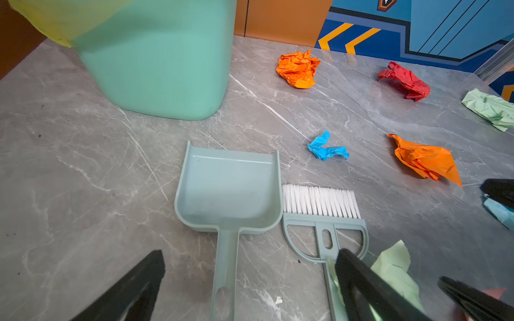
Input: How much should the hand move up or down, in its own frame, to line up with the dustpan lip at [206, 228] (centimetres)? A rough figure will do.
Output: Down 5 cm
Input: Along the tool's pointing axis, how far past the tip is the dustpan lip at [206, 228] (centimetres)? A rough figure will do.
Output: 7 cm
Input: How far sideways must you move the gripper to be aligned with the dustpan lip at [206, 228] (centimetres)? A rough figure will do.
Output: Left 4 cm
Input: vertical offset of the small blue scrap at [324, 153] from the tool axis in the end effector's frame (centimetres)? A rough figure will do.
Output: Down 3 cm
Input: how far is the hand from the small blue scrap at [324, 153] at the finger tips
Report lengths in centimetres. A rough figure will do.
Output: 23 cm
